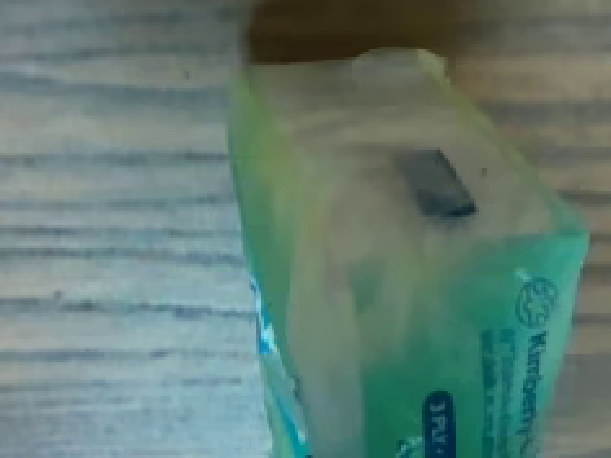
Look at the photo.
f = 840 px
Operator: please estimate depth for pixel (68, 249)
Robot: 12.6 centimeters
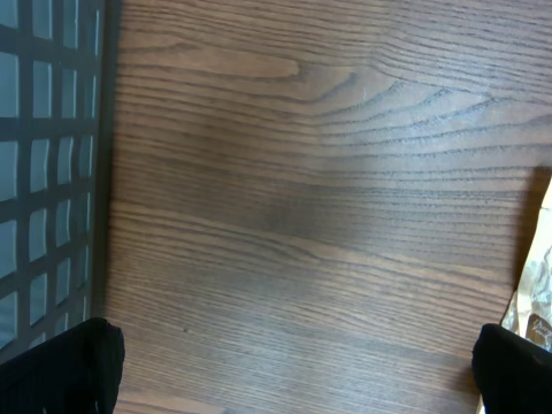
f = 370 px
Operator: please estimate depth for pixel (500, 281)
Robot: 26.7 centimeters
